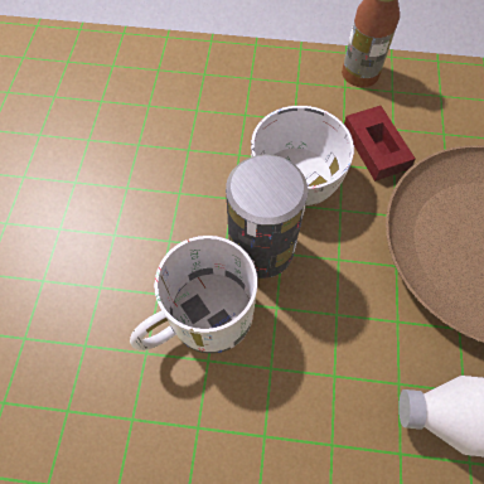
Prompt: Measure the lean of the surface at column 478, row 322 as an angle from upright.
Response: about 67 deg

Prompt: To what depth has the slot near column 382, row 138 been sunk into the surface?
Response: about 0.8 in

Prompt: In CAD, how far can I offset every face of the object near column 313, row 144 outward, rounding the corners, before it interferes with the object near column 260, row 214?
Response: about 0.5 in

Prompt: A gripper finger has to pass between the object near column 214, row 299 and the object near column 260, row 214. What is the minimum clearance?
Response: about 0.3 in

